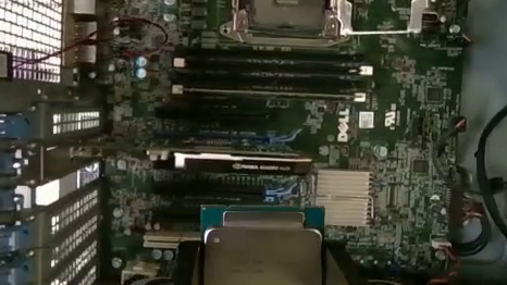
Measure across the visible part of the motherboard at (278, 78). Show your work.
True size ≈ 29.3 cm
Opposite edges: (95, 78), (460, 78)
Apparent size = 460 - 95 = 365 px
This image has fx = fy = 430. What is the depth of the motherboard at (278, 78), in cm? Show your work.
Distance = focal length · true size / apparent size = 430 · 29.3 / 365 = 34.5 cm
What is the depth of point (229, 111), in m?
0.34
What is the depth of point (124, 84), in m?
0.35
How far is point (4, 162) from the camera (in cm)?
23.3
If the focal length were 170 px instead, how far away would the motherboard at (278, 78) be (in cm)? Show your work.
Distance = focal length · true size / apparent size = 170 · 29.3 / 365 = 13.6 cm
